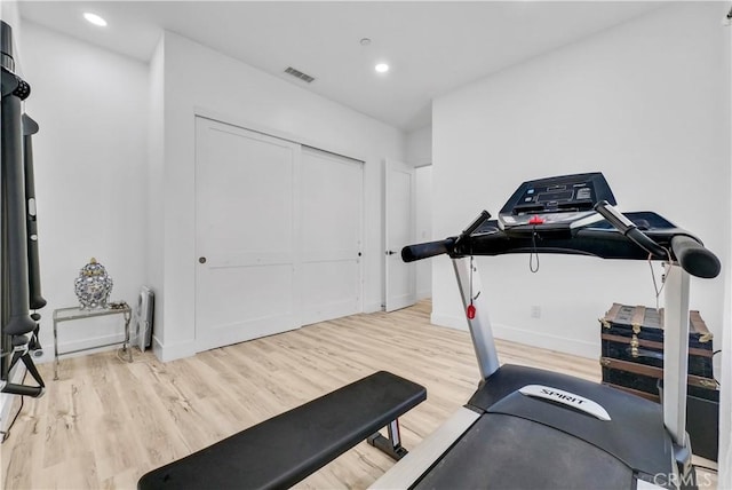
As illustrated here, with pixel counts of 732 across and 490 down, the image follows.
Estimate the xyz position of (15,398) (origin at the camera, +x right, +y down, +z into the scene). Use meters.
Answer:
(-2.31, 1.02, 2.08)

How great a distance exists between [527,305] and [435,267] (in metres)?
1.20

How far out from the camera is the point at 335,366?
2.75 metres

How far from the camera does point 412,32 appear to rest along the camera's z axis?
288 centimetres

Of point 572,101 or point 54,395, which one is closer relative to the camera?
point 54,395

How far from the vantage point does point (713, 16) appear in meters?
2.38

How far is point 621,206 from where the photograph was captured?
2.78 meters

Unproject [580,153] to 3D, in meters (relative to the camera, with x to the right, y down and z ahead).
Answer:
(2.03, -0.86, 2.97)

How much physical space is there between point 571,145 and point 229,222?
3494mm

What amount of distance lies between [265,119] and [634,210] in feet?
12.2

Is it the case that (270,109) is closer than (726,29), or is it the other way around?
(726,29)

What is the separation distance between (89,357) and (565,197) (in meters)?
3.98

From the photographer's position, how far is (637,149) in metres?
2.69

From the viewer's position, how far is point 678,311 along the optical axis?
3.56ft

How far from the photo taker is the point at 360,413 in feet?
4.20

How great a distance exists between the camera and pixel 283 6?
2566mm

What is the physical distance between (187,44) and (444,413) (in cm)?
381

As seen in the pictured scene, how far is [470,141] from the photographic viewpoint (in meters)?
3.75

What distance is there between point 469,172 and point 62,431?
4058 mm

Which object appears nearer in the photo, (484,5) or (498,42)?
(484,5)

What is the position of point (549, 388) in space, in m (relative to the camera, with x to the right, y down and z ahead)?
(0.86, 0.67, 1.47)
